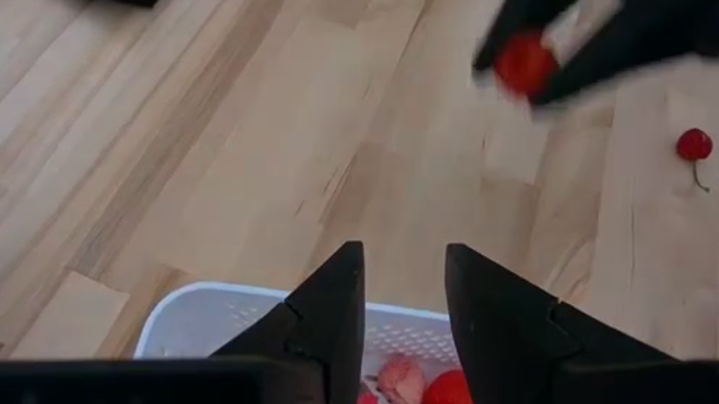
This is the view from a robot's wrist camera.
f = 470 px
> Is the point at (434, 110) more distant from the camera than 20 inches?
No.
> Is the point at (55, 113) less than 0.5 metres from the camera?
Yes.
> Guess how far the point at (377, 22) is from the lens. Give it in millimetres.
About 409 millimetres from the camera.
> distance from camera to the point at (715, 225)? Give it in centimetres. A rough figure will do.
Close to 36 centimetres.
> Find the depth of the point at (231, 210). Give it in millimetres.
That's 322 millimetres.
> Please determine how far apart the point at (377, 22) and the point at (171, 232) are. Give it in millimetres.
That's roughly 247 millimetres.
